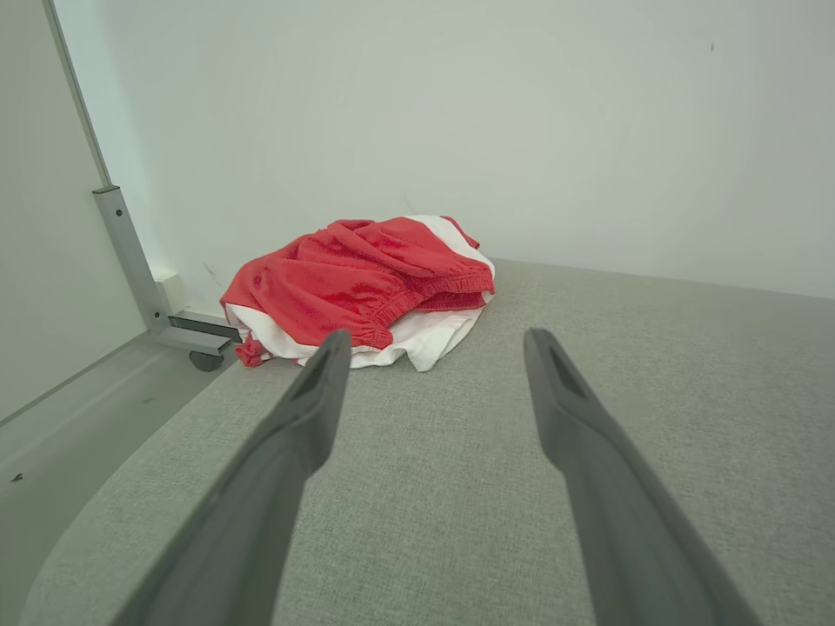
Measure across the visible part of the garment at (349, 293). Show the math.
Actual span: about 23.9 cm
Endpoints: (225, 293), (492, 293)
Span in pixels = 492 - 225 = 267 px
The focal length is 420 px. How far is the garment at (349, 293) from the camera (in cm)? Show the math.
Depth = focal length * actual span / span in pixels = 420 * 23.9 / 267 = 37.6 cm
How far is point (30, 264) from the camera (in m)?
0.647
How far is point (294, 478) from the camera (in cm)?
7.7
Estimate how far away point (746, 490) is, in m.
0.228
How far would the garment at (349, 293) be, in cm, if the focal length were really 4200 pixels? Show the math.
Depth = focal length * actual span / span in pixels = 4200 * 23.9 / 267 = 376.0 cm
